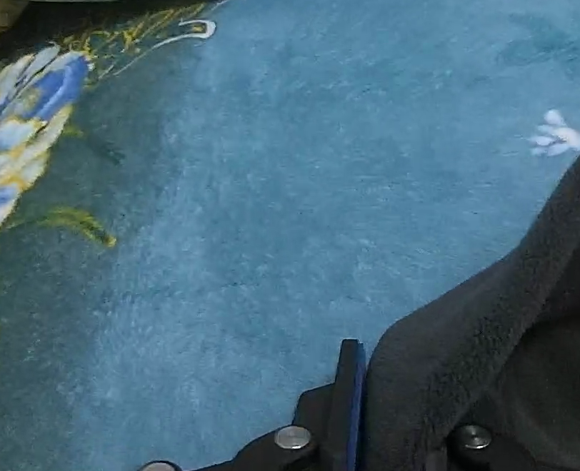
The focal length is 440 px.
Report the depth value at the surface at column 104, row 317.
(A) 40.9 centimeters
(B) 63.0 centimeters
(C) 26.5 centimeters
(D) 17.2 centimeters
D
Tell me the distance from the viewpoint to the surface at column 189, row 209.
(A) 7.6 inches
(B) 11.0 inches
A
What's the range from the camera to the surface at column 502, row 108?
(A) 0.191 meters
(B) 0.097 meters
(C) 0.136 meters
A
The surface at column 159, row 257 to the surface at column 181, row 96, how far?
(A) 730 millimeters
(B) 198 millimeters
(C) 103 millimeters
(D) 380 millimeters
C
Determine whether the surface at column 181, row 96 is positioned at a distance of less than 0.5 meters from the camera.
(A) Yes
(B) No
A
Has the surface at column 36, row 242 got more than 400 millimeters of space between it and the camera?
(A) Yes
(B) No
B
